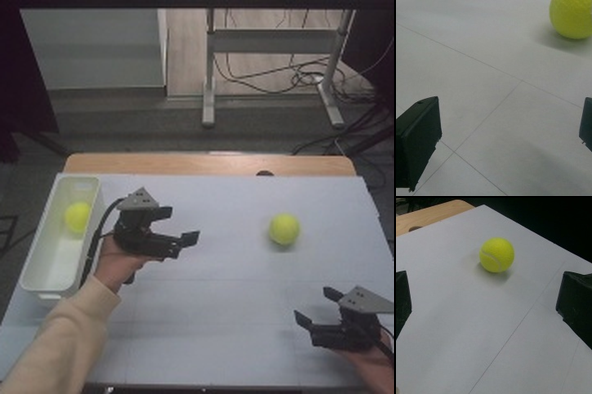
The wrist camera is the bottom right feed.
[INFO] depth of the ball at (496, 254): 12.4 inches
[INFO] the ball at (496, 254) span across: 2.5 inches
